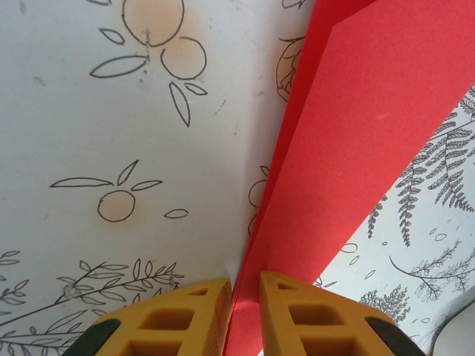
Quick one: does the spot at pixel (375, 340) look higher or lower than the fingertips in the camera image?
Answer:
Lower.
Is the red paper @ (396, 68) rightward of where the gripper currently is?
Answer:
Yes.
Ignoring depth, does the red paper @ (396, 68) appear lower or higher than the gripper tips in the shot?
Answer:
Higher.
